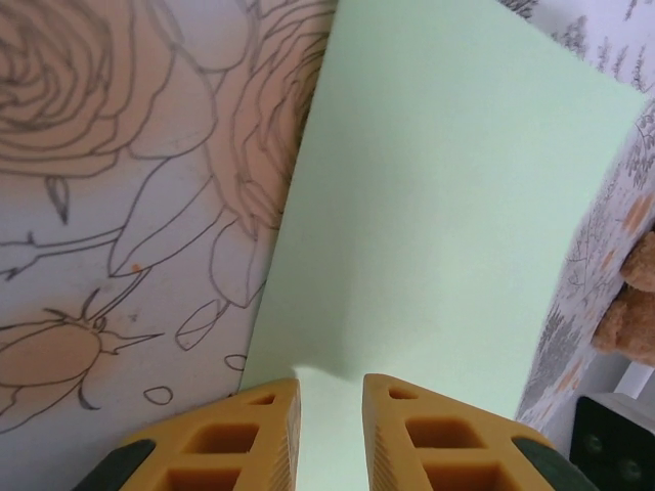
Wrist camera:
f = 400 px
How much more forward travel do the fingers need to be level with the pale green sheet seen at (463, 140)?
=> 2.8 cm
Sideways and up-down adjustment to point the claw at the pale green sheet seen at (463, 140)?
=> 3.1 cm right / 5.3 cm up
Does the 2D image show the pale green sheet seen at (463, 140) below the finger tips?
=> no
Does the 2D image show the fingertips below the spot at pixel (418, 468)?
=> no
